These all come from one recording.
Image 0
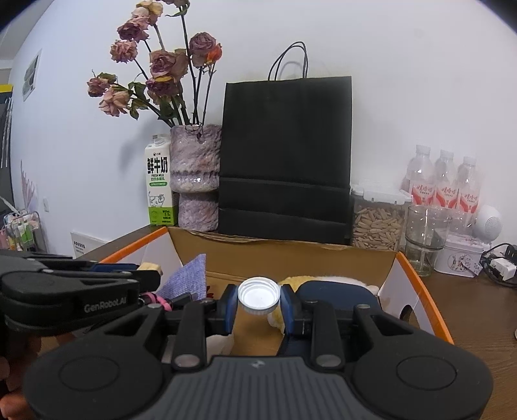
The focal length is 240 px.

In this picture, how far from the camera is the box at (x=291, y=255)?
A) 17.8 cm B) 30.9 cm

B

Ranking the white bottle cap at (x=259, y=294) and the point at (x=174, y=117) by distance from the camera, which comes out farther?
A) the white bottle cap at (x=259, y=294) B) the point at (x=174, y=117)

B

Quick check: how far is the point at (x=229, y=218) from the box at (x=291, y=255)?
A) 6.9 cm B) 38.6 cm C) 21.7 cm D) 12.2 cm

C

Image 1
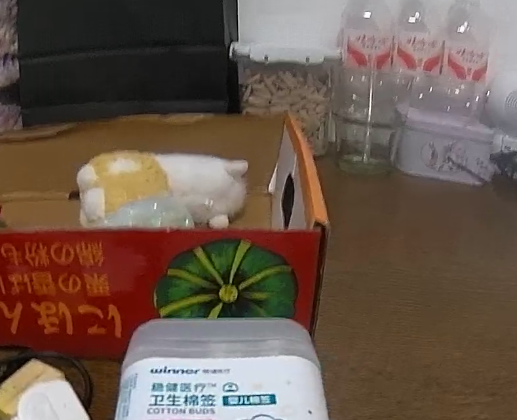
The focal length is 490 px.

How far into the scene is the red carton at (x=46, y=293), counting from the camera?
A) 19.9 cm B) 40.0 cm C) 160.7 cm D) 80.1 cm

A

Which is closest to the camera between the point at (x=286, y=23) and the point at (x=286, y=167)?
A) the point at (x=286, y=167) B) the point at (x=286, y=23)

A

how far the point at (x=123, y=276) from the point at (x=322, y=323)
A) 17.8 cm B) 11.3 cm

B

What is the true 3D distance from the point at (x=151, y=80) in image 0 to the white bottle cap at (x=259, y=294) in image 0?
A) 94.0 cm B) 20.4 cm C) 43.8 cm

C

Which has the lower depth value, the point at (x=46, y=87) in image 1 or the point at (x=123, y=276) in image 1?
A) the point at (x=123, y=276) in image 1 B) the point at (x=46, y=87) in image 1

A

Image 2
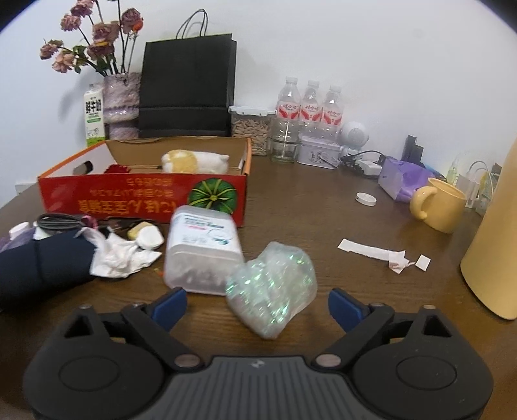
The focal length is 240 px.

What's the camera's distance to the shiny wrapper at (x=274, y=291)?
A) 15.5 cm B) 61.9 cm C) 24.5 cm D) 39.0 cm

A

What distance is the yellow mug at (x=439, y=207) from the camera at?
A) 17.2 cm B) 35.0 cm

B

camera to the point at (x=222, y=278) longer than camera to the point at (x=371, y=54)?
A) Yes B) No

B

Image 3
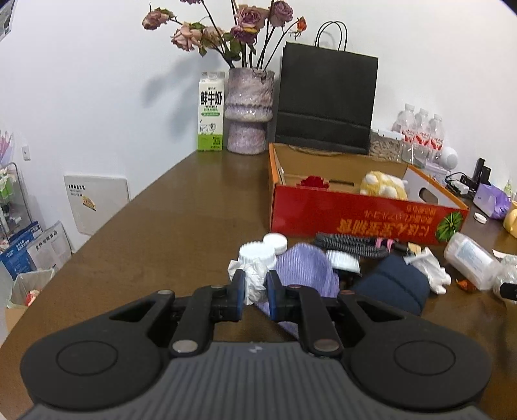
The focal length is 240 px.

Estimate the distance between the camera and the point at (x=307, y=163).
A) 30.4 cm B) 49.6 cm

B

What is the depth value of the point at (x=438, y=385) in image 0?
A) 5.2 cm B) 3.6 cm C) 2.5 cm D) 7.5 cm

B

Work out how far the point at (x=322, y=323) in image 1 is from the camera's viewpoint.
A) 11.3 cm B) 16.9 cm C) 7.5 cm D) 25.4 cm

D

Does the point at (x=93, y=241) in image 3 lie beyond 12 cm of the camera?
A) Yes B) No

A

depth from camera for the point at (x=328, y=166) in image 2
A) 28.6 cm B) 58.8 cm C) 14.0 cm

B

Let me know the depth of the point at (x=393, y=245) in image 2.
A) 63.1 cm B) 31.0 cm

B

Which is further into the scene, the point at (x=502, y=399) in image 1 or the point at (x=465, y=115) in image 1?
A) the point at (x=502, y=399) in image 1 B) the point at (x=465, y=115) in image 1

B

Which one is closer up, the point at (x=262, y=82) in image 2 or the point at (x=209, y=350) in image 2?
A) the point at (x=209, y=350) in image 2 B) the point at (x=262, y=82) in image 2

A

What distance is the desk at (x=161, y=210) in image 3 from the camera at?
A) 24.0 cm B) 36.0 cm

B

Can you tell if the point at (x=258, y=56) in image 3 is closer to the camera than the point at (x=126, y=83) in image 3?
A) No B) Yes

B

